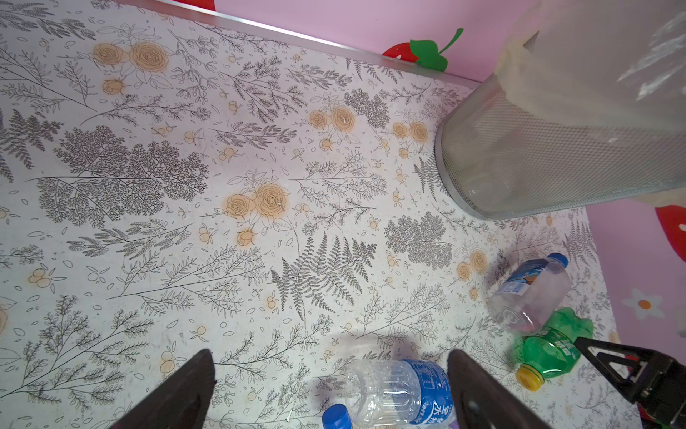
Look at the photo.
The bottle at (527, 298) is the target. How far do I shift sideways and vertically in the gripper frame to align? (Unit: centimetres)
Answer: right by 29.4cm / down by 17.3cm
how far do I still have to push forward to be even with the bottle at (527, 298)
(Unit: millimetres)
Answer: roughly 214mm
